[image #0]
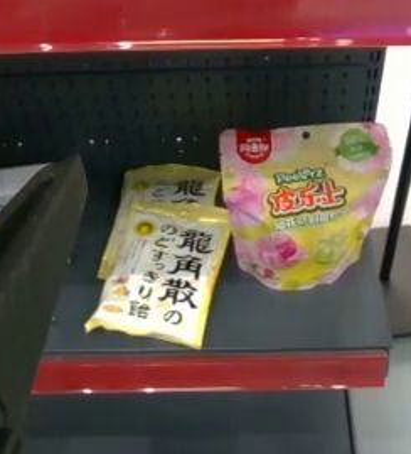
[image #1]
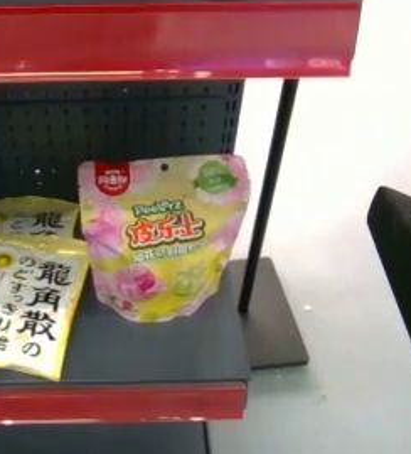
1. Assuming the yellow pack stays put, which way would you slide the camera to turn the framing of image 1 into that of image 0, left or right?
Left
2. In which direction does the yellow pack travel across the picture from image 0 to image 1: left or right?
Left
